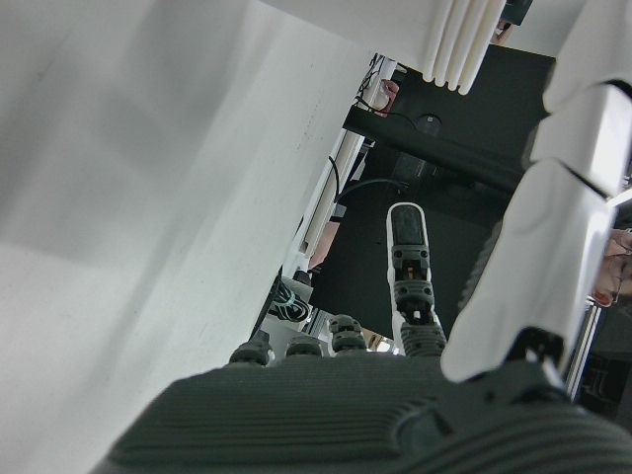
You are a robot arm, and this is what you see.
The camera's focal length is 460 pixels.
point <401, 381> depth from viewpoint - 93 mm
point <35, 294> depth (from camera) - 176 mm
point <128, 110> depth (from camera) - 187 mm
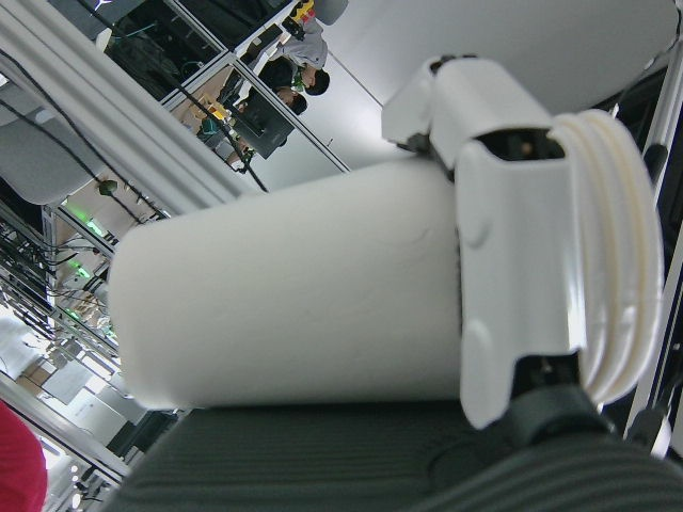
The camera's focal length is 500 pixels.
point <408, 233> depth from viewpoint - 108 mm
point <291, 450> depth (from camera) - 105 mm
point <601, 176> depth (from camera) - 93 mm
